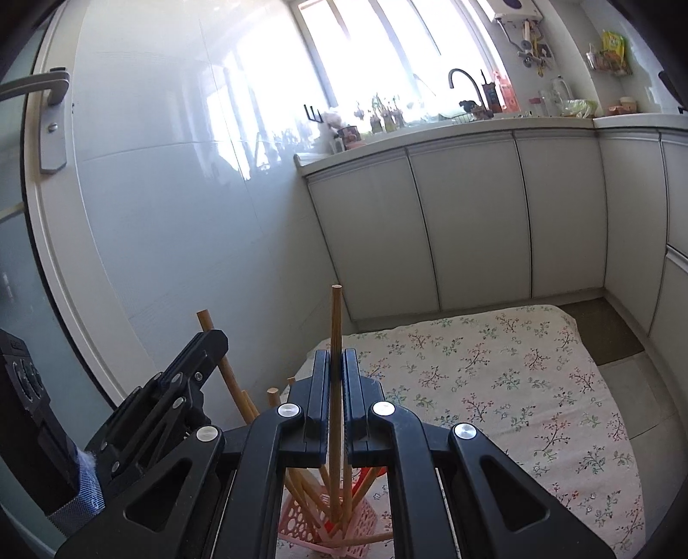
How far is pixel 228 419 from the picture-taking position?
51.0cm

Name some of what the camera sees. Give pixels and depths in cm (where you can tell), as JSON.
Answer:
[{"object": "floral cloth", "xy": [495, 379], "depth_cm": 37.4}, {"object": "pink perforated utensil basket", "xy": [301, 523]}, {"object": "glossy white wall", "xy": [194, 215], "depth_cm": 50.3}, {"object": "metal handle", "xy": [52, 125]}]

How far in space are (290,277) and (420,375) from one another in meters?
0.51

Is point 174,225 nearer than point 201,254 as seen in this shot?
Yes

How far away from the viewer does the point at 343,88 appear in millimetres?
1296

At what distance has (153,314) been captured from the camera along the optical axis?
39.6 centimetres

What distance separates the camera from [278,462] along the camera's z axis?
0.213 feet

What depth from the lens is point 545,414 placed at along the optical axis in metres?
0.27

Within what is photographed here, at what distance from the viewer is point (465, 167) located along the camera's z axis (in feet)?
2.48

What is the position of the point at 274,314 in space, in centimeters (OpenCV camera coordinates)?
(-17.3, 6.8, 72.7)

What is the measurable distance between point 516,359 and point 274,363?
58.7 cm

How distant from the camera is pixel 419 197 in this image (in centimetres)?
86.2

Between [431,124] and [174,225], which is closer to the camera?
[174,225]

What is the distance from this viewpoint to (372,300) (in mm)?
1120

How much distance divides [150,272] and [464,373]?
23.54 inches

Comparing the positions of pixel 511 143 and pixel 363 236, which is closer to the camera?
pixel 511 143

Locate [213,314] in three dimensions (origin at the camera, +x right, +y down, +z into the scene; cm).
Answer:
(-26.7, 5.1, 53.3)

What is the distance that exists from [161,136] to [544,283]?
4.326 ft
